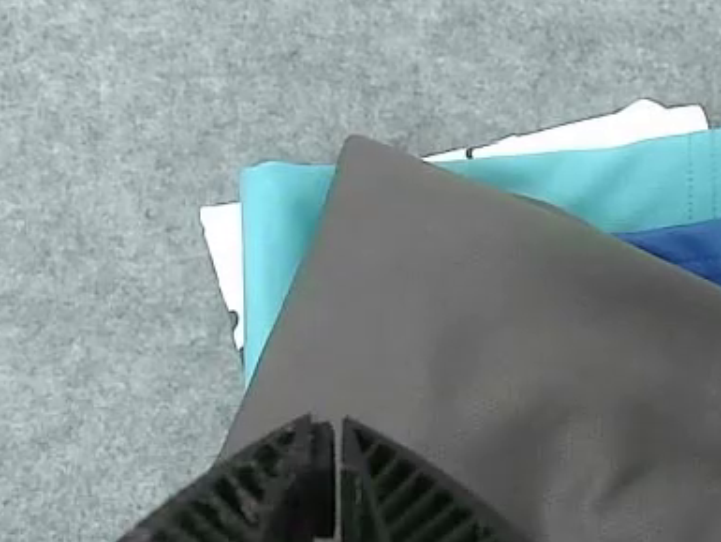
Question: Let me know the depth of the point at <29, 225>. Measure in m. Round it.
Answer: 0.30

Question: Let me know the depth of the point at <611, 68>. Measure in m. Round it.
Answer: 0.31

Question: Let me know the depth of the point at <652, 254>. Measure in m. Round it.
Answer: 0.25

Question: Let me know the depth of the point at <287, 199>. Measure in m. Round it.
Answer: 0.27

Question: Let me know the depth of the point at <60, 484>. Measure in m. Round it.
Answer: 0.28

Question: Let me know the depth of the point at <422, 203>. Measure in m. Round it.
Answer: 0.25

